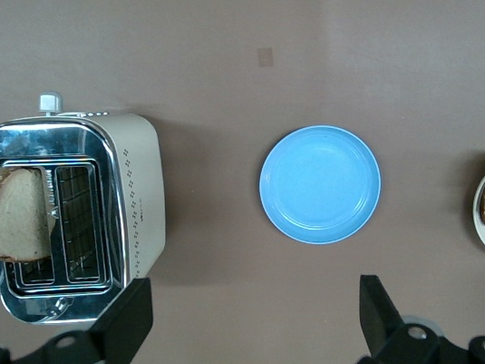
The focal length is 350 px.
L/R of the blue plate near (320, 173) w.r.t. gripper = right
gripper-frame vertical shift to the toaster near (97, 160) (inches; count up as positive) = +1.2
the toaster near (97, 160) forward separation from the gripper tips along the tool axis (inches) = 9.2
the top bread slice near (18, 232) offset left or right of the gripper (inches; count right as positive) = -10.8
